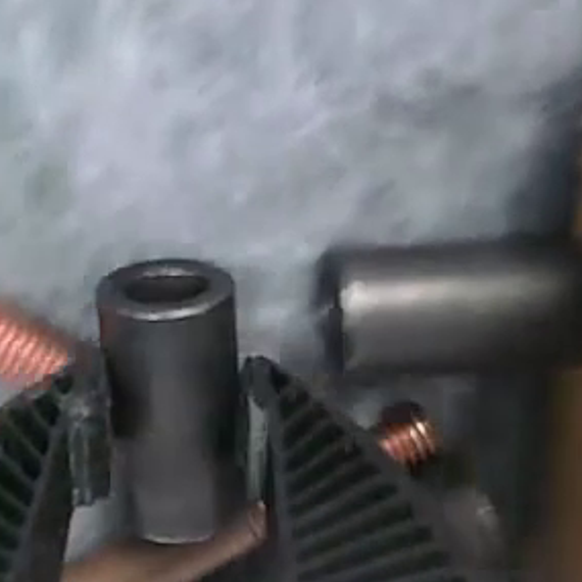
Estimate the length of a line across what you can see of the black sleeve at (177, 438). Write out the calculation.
Real size ≈ 3.6 cm
Edge pixels: (162, 261), (187, 541)
Apparent size = sqrt((187 - 162)^2 + (541 - 261)^2) = 281 px
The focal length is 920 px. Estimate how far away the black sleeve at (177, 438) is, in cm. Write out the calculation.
Distance = focal length * real size / apparent size = 920 * 3.6 / 281 = 11.8 cm
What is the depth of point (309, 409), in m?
0.11
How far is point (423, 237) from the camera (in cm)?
13.4
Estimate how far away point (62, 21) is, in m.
0.12
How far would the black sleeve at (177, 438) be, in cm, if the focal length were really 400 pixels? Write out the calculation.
Distance = focal length * real size / apparent size = 400 * 3.6 / 281 = 5.1 cm
